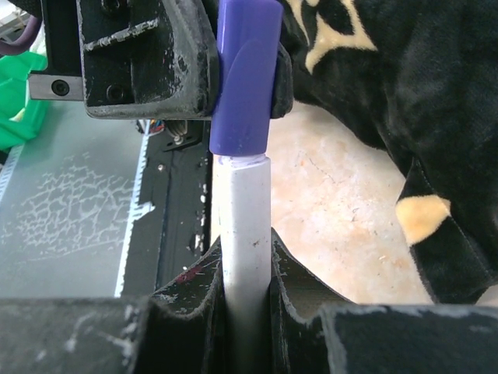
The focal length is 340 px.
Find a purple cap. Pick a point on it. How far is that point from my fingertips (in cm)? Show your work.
Where the fingertips would meet: at (251, 235), depth ≈ 14.9 cm
Purple cap: at (249, 17), depth ≈ 6.4 cm
Ahead = object depth - fingertip depth = 6.4 - 14.9 = -8.5 cm
Right of the fingertips ≈ 0.2 cm
Down from the fingertips ≈ -5.3 cm
Total distance = sqrt(ahead^2 + right^2 + down^2) = sqrt((-8.5)^2 + 0.2^2 + (-5.3)^2) = 10.0 cm
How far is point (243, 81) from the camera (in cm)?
6.8
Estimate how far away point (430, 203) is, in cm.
28.4
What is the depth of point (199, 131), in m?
0.510
